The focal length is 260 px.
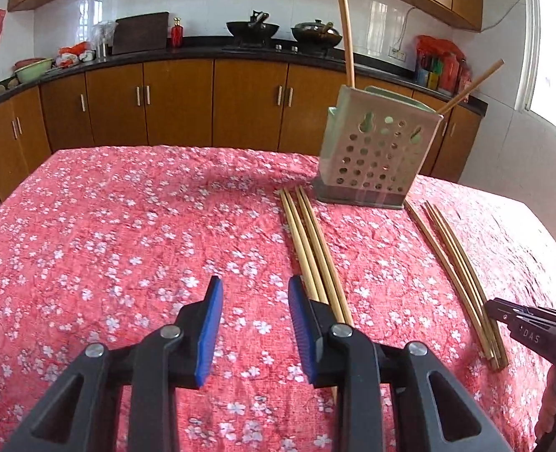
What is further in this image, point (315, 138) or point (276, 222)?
point (315, 138)

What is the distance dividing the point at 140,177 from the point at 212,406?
27.9cm

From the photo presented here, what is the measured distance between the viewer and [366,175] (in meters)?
0.286

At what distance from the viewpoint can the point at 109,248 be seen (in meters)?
0.198

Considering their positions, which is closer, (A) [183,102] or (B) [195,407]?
(B) [195,407]

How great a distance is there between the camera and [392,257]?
0.245m

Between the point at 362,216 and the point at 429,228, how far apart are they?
10.3 cm

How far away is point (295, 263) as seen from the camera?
0.223 meters

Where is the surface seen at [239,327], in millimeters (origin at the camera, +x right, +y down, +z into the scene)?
(-26, 71, 168)

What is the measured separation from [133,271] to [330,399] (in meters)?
0.177

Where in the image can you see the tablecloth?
(111, 220)

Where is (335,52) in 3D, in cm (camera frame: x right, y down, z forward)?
(43.8, -122.6, 149.3)

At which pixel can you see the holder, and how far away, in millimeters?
[376, 153], 267 millimeters

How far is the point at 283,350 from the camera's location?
0.522 feet

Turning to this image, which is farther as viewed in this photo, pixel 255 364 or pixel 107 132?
pixel 107 132

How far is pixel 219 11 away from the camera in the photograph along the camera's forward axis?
3.985 ft

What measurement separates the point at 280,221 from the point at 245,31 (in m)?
1.335

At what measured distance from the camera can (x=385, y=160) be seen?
0.271 metres

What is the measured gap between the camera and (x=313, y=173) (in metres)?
0.357
